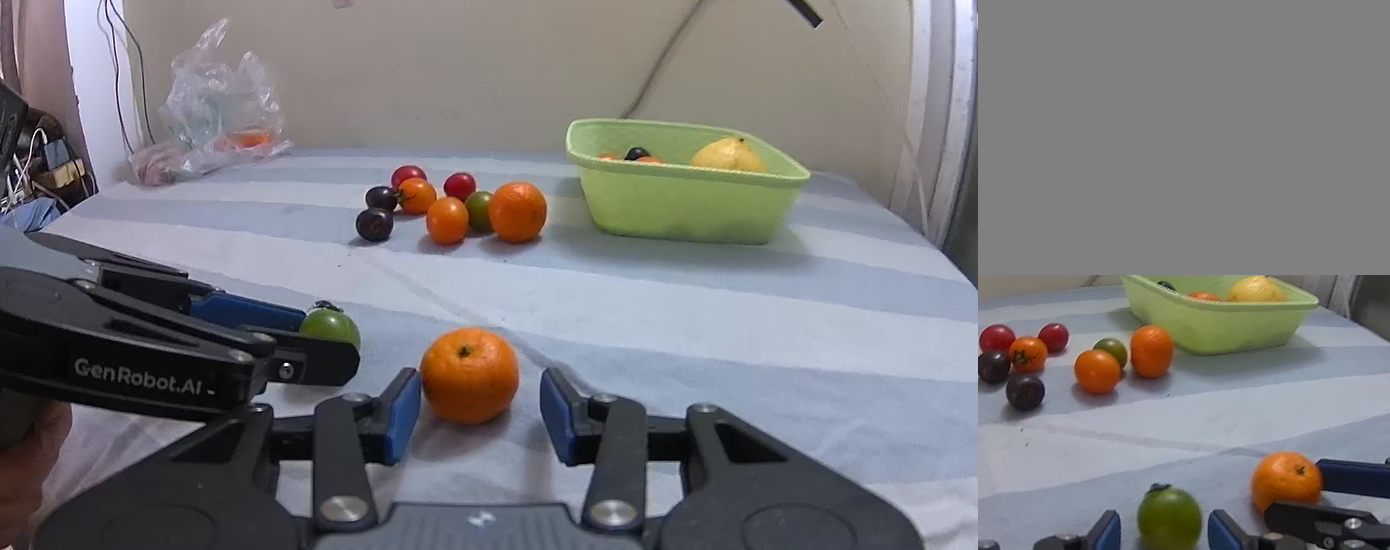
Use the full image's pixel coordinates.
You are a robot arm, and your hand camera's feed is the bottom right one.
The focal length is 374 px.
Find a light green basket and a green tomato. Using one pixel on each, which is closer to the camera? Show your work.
Light green basket: pixel (1217, 308), depth ~ 27.4 cm
Green tomato: pixel (1169, 522), depth ~ 14.3 cm
Compare the depths: 14.3 < 27.4
Closer: green tomato
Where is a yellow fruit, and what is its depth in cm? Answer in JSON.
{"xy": [1256, 289], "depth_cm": 33.6}
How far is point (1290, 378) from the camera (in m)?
0.31
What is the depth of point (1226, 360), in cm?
31.7
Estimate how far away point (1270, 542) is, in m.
0.10
